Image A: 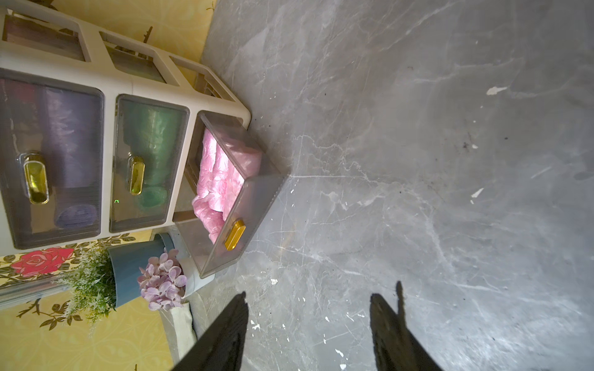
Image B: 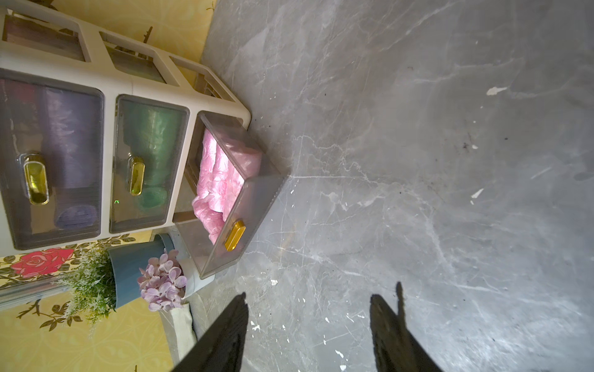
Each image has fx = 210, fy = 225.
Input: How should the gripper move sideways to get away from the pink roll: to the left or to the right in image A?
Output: right
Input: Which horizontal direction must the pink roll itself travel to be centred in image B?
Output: right
